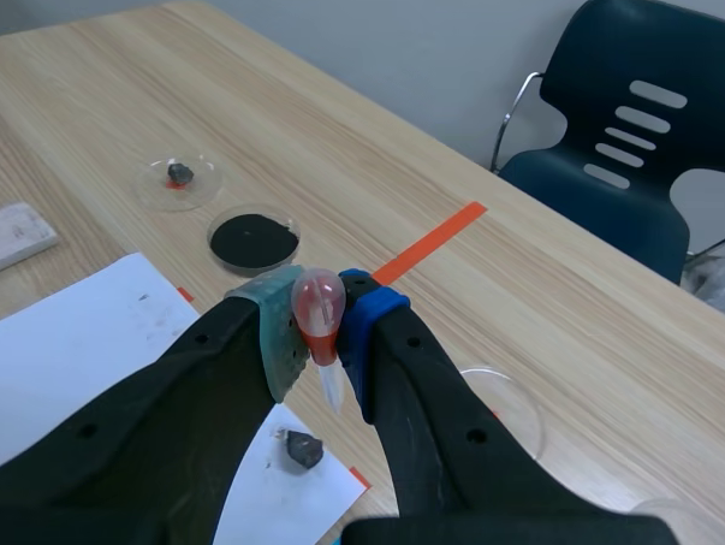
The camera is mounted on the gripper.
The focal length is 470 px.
Input: From the camera's point of view, is point [620, 452] more than 0.2 m away? Return a boolean.
Output: True
Input: For this image, determine the depth of point [659, 110]. Use a full sentence.
Output: Along the camera's viewing axis, point [659, 110] is 0.939 m out.
Input: what is distance of point [96, 247] to the camera
Use a full sentence.
Output: From the lens, point [96, 247] is about 0.442 m away.
